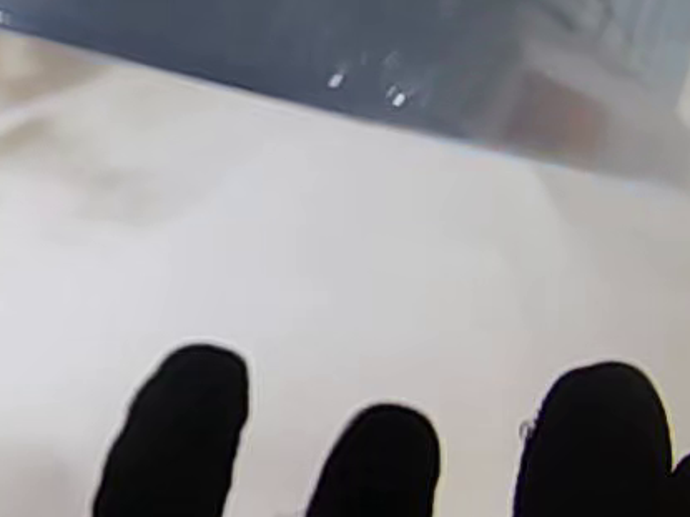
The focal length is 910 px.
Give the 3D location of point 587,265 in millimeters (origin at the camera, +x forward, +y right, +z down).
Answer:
(491, 120, 5)

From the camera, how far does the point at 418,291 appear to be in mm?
525

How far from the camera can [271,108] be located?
56.4 centimetres

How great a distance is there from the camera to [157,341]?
23.33 inches

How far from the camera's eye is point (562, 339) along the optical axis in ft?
1.62

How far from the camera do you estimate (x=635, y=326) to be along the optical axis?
18.95 inches

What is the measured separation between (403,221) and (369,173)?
0.04 metres

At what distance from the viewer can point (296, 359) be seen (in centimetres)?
55.2

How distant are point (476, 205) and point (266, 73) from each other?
1.485 ft

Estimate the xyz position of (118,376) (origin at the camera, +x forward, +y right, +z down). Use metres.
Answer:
(0.604, -0.155, 0.080)

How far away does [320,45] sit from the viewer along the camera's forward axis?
0.07 m

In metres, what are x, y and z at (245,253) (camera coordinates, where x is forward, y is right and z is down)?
(0.568, -0.064, -0.002)

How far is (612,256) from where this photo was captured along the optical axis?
487mm

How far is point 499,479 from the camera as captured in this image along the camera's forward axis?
1.650ft
